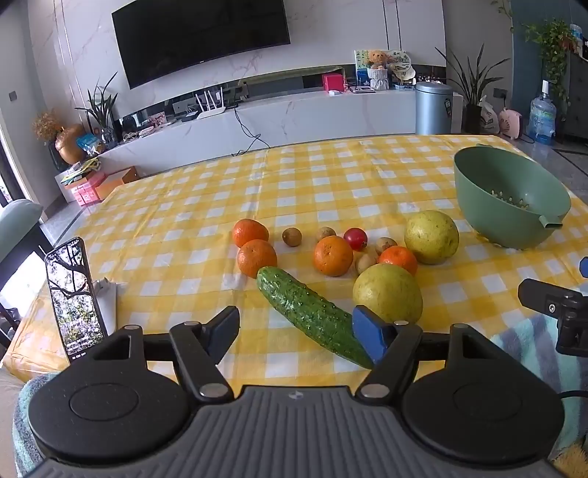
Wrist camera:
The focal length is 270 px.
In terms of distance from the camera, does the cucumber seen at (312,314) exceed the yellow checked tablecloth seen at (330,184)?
No.

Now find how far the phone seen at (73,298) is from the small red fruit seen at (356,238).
36.3 centimeters.

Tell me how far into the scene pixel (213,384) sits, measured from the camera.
6.2 centimeters.

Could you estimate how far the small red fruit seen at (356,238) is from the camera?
33.3 centimeters.

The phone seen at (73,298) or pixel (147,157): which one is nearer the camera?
The phone seen at (73,298).

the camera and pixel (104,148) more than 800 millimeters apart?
Yes.

